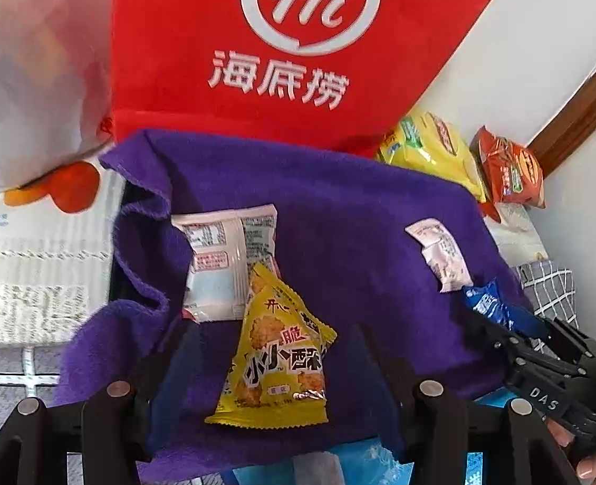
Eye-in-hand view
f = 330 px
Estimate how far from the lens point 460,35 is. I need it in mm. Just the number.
176
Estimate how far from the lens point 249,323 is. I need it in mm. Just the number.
158
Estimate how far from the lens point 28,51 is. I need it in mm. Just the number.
112
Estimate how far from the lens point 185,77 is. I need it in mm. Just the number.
181
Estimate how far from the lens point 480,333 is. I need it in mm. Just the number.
211
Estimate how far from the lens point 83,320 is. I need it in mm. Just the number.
156
